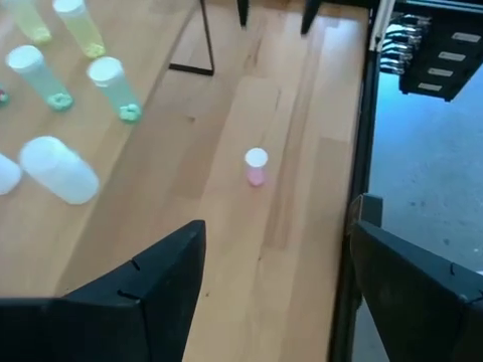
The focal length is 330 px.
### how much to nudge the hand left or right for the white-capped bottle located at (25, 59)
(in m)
left: 0.201 meters

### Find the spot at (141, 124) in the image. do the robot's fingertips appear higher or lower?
lower

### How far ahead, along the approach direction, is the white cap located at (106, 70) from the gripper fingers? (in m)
around 0.184 meters

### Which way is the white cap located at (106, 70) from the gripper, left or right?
left

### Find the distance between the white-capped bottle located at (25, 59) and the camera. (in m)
around 0.274 meters

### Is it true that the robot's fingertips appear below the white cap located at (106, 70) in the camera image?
yes

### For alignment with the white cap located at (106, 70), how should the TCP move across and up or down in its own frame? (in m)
left: 0.128 meters, then up: 0.052 meters

